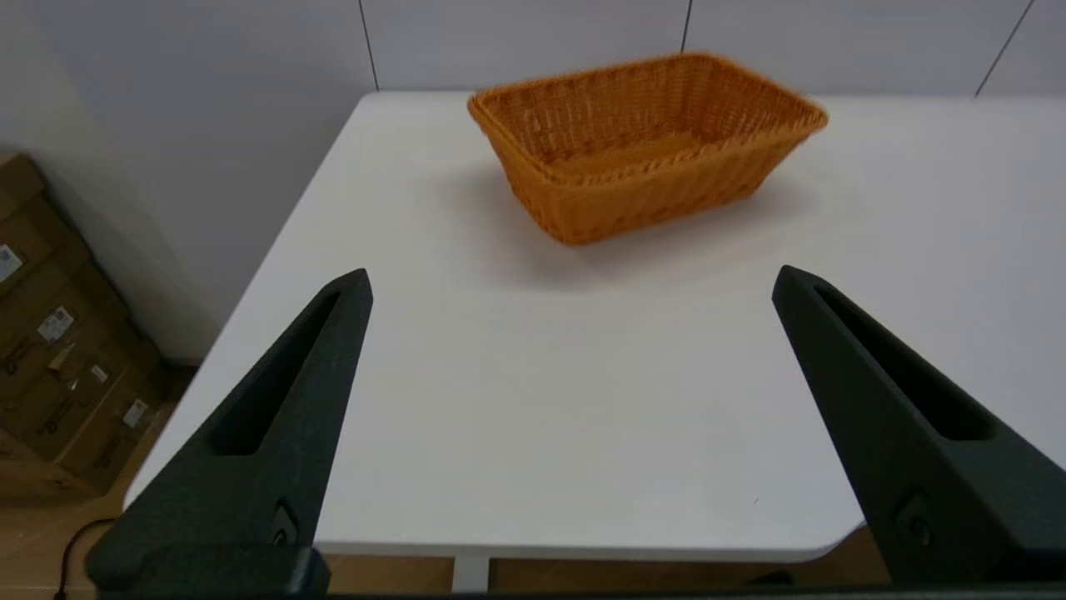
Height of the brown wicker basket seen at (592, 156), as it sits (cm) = 8.6
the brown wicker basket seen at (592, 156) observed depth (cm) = 58.9
